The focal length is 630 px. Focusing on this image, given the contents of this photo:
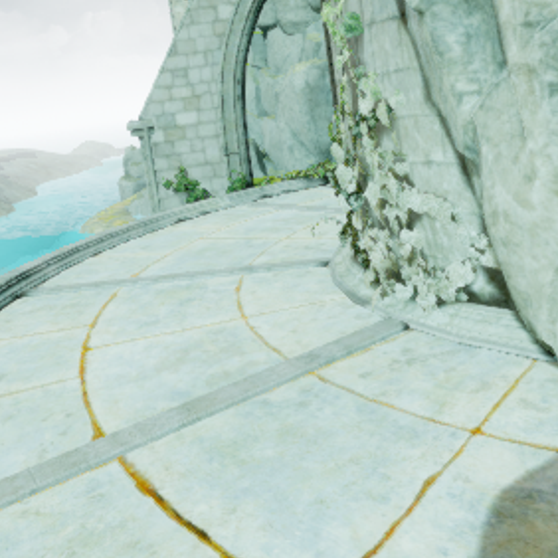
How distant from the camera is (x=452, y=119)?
434 centimetres

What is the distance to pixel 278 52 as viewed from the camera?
31.5 metres

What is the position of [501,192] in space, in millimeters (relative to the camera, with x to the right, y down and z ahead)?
(1402, -567, 4005)

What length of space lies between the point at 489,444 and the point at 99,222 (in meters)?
39.1

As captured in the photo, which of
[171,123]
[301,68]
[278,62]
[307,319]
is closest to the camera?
[307,319]

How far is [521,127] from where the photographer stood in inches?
147

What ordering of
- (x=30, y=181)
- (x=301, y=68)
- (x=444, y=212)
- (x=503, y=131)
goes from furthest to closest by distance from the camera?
1. (x=30, y=181)
2. (x=301, y=68)
3. (x=444, y=212)
4. (x=503, y=131)

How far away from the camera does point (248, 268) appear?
7.40 metres

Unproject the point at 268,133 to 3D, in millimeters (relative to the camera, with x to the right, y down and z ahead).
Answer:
(-539, -7144, 29878)

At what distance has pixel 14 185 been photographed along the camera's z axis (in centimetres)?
6477

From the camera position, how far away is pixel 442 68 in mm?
4210

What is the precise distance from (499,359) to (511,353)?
10 centimetres

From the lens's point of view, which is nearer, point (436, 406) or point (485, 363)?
point (436, 406)

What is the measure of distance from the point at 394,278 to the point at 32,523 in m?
3.26

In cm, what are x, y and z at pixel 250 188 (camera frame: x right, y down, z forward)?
(-58, -184, 1240)

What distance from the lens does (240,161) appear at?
1335 cm

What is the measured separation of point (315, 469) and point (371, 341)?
1591mm

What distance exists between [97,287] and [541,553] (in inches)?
224

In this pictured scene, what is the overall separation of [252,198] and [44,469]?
8.68 m

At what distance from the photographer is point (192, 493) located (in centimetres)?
353

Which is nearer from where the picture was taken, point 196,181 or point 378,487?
point 378,487

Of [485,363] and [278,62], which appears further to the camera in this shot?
[278,62]

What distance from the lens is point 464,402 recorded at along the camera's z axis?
4.04 metres
